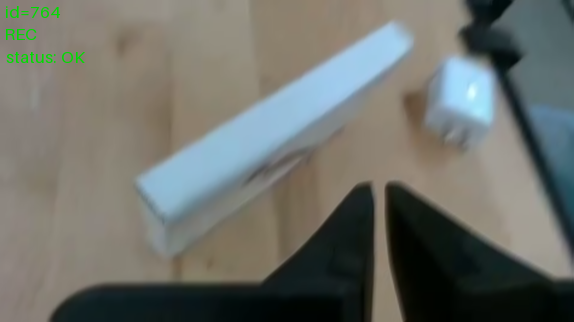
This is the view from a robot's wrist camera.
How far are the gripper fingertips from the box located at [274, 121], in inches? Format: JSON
{"estimate_in": 1.7}
